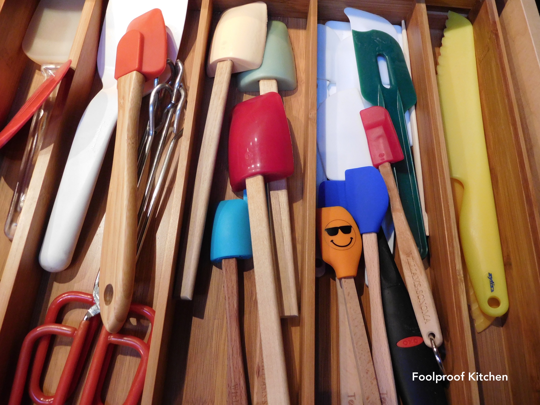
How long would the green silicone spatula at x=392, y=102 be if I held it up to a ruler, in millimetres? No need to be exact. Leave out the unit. 264
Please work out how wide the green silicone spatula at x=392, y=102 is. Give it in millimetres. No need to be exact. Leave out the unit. 48
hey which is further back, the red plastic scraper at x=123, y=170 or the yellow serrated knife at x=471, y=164 yellow serrated knife
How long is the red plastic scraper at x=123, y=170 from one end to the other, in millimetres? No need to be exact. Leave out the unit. 254
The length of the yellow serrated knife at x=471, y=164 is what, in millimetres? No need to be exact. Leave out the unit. 299
